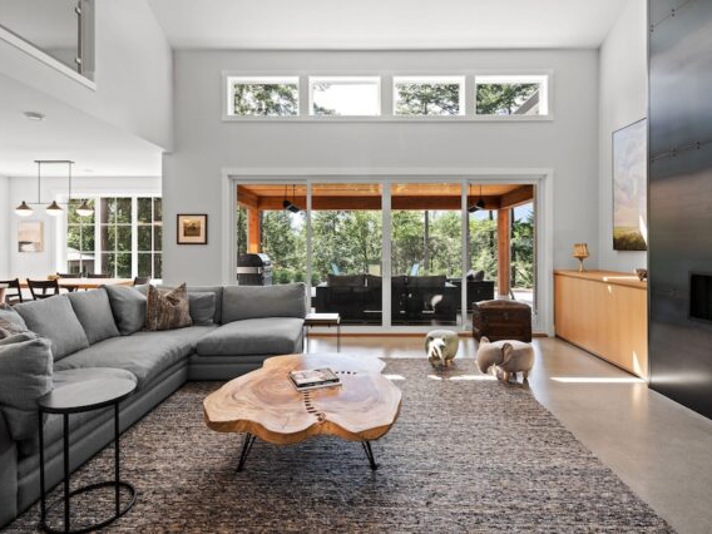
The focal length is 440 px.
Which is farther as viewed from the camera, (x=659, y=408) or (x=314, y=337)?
(x=314, y=337)

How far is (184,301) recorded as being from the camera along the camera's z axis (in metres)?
4.45

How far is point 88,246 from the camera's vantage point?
345 inches

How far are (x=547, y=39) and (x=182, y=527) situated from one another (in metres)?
6.76

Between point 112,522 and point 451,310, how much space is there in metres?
5.14

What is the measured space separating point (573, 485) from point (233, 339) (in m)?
2.85

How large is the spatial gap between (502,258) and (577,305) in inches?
53.4

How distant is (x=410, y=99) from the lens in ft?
20.7

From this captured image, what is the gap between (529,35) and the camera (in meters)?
5.88

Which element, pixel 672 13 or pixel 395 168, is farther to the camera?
pixel 395 168

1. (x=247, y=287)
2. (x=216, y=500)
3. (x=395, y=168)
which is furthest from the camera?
(x=395, y=168)

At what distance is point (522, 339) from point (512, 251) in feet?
5.47

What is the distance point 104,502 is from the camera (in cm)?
212

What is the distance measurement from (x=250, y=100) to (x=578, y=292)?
5.25 m

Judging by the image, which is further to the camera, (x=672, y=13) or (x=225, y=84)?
(x=225, y=84)

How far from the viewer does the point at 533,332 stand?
6334 millimetres

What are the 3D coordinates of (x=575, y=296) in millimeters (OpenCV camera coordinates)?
(2817, 377, 5561)

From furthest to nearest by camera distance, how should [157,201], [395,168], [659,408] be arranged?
[157,201], [395,168], [659,408]

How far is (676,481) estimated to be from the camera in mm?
2306

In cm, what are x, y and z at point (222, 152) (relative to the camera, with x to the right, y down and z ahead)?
(-191, -164, 629)

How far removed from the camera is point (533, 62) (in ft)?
20.2

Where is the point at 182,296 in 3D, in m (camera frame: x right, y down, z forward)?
(-1.76, 0.30, 4.46)

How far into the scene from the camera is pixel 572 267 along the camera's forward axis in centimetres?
625
